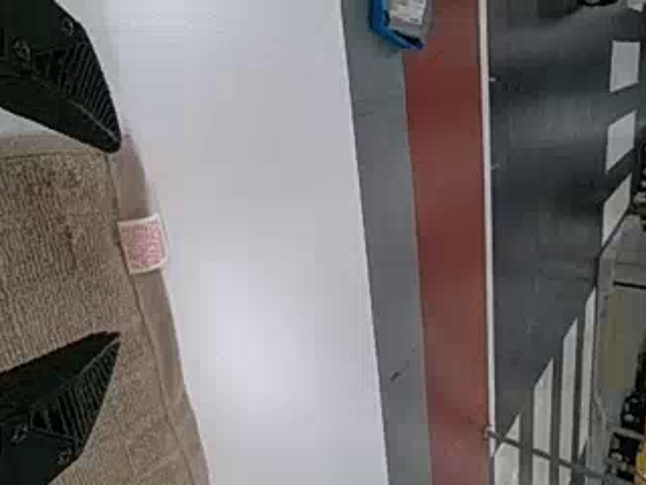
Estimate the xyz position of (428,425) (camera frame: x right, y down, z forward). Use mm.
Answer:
(589, 1028, 2512)

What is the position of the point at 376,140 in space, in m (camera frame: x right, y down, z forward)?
(0.211, -0.412, 1.790)

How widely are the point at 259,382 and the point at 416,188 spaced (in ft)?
6.168

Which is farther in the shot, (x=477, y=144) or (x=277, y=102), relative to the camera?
(x=477, y=144)

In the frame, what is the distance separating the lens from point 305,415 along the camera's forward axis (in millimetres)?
336

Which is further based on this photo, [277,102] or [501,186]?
[501,186]

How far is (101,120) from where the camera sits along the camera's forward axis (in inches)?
5.83

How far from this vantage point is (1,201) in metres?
0.168

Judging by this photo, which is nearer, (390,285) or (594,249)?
(390,285)

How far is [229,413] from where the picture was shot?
10.92 inches

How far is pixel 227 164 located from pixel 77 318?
0.386 ft

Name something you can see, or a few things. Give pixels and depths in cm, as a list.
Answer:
- small white fabric tag (142,243): 20.9 cm

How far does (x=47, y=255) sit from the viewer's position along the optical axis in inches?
7.22

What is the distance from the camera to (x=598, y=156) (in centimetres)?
504.2

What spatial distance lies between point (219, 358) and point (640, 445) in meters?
8.381

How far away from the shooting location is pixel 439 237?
2312mm

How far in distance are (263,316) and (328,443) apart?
143mm

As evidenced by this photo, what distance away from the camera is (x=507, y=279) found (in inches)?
124.69
